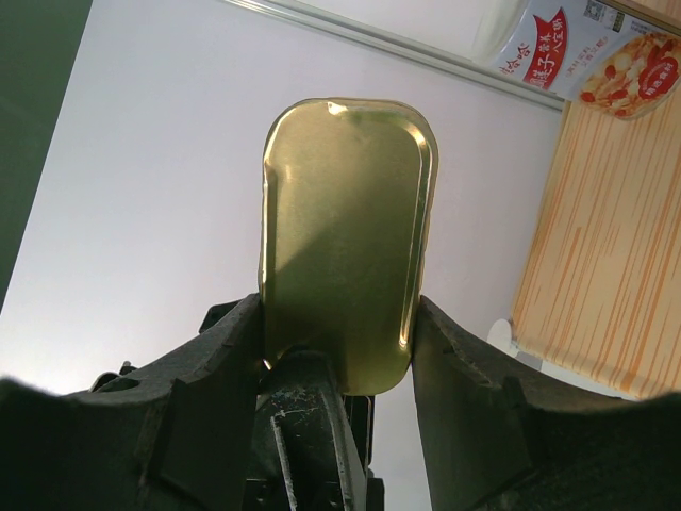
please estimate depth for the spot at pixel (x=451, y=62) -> 820 mm
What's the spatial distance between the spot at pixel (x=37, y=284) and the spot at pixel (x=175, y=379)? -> 800 mm
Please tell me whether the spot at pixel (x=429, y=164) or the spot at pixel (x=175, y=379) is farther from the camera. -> the spot at pixel (x=429, y=164)
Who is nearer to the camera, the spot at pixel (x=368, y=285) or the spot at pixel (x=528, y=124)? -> the spot at pixel (x=368, y=285)
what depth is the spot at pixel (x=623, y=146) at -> 293 mm
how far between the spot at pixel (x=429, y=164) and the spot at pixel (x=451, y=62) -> 816 mm
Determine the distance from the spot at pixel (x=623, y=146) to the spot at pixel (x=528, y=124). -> 629 mm
